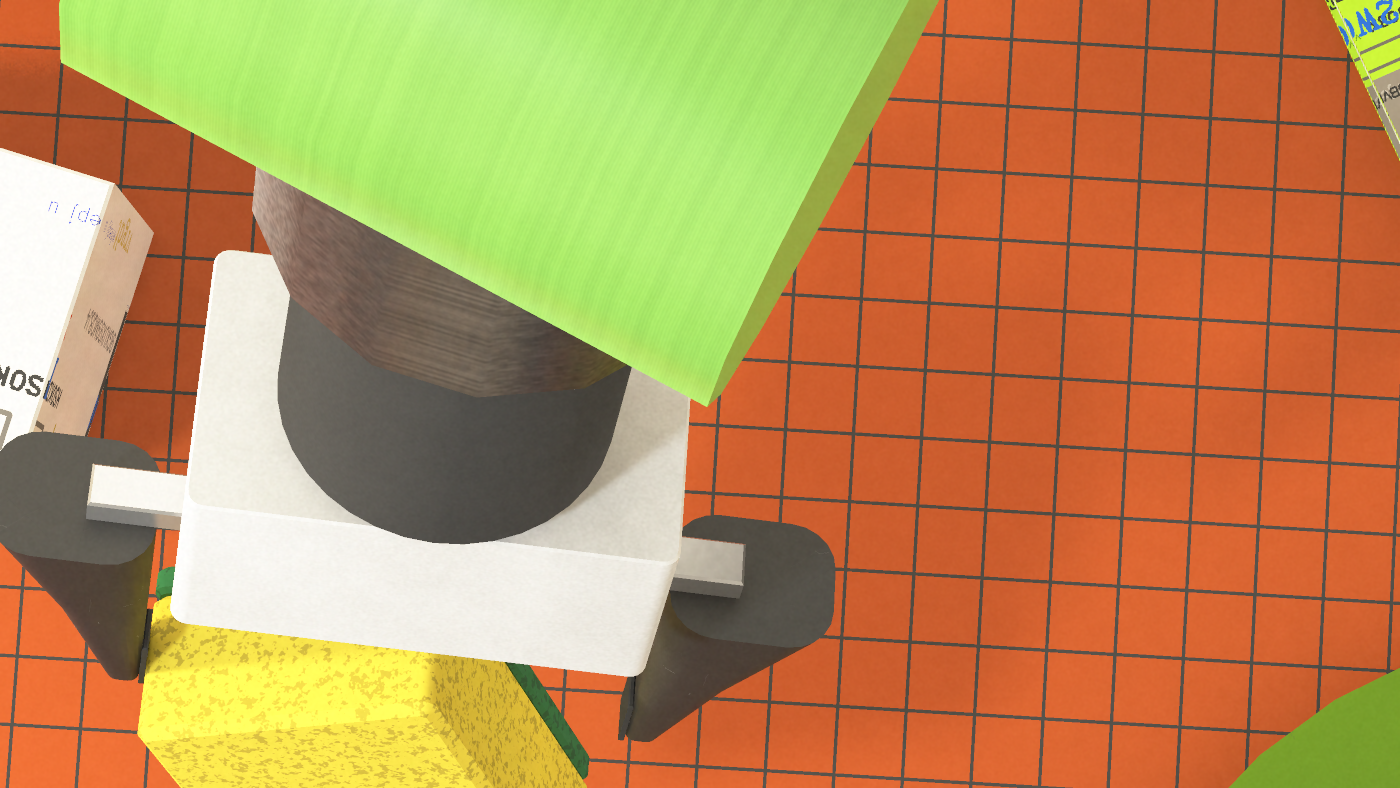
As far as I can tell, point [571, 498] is 82.8 cm from the camera.
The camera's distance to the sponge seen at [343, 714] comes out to 90.4 cm.
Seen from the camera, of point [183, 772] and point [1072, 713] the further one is point [1072, 713].
